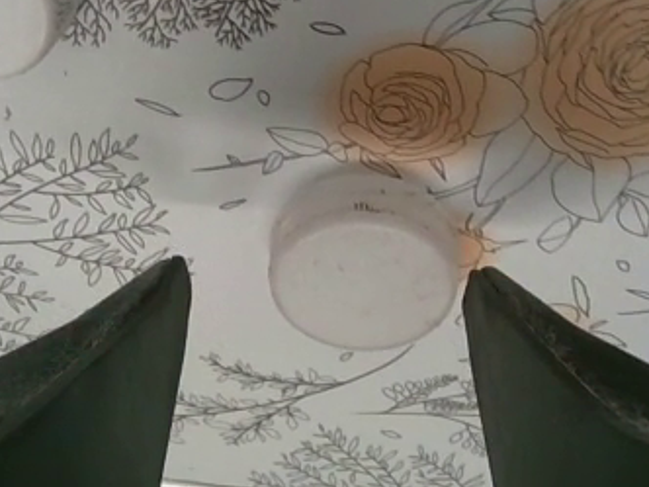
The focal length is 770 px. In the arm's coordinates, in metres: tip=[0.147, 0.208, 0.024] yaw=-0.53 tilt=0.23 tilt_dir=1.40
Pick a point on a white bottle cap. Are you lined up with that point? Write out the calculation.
White bottle cap: at (364, 261)
Where the gripper would land: (326, 253)
Offset right in the image ≈ 0.008 m
Offset up in the image ≈ -0.001 m
Image right, in the arm's axes = (cos(yaw), sin(yaw)) = (cos(-0.53), sin(-0.53)) = (0.863, -0.506)
Image up, in the arm's axes = (-sin(yaw), cos(yaw)) = (0.506, 0.863)
Move = offset right × image right + offset up × image up = 0.008 × (0.863, -0.506) + (-0.001) × (0.506, 0.863) = (0.006, -0.005) m
New position = tip + move = (0.147, 0.208) + (0.006, -0.005) = (0.153, 0.203) m
Length of the move = √(0.006² + (-0.005)²) = 0.008 m
Lined up (within 0.02 m)? 0.008 < 0.02, so yes
